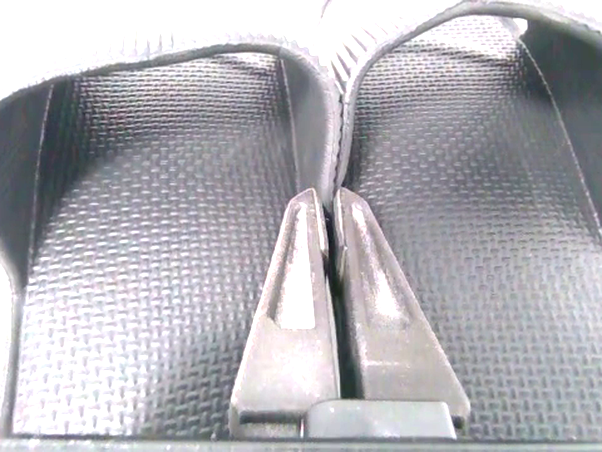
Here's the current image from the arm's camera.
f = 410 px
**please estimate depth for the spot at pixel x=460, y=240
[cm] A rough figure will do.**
about 23 centimetres

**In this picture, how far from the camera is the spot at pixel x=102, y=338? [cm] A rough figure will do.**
about 15 centimetres

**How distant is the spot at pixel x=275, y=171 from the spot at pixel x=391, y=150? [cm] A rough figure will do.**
about 7 centimetres

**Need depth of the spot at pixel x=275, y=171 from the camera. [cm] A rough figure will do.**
about 24 centimetres

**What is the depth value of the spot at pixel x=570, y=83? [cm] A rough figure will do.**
about 25 centimetres

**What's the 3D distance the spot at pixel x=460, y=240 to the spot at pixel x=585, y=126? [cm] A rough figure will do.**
about 11 centimetres

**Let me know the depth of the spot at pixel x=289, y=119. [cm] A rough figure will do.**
about 25 centimetres

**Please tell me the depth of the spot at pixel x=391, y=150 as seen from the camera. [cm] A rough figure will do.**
about 25 centimetres

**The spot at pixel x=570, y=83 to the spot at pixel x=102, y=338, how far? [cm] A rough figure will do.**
about 28 centimetres

